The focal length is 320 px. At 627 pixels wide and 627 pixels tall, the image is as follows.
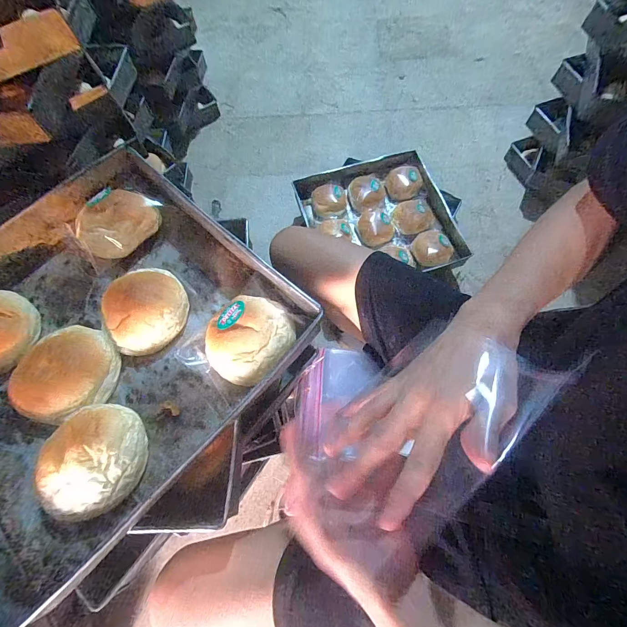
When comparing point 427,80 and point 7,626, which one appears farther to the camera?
point 427,80

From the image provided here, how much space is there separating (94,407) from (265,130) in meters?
1.12

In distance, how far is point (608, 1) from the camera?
72.4 cm

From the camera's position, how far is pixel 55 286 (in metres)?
0.45

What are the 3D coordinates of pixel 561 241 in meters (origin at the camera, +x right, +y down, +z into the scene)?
(0.235, -0.068, 0.308)

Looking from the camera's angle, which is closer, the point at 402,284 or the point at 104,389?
the point at 104,389

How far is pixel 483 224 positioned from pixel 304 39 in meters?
1.09

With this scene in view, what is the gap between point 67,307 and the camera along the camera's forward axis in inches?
17.44

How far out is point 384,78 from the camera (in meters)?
1.26

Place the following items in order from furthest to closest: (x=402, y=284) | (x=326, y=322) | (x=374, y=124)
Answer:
1. (x=374, y=124)
2. (x=326, y=322)
3. (x=402, y=284)

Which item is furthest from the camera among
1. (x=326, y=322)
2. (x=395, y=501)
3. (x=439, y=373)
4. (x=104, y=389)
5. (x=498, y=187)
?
(x=498, y=187)

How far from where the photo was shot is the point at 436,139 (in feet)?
3.73

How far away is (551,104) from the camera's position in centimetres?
93.8

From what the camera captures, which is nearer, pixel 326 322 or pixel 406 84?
pixel 326 322

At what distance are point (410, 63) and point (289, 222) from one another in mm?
860

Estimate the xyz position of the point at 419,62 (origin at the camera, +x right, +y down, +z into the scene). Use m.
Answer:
(0.415, -0.984, 1.273)

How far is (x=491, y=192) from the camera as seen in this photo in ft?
3.46

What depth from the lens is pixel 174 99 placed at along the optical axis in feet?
3.42

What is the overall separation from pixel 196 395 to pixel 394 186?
2.804 feet

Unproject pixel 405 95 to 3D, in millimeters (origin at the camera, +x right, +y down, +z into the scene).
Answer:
(345, -820, 1220)

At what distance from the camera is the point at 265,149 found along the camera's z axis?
1.14 meters

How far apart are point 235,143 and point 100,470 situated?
1.12m

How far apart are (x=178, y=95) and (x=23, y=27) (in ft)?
1.97
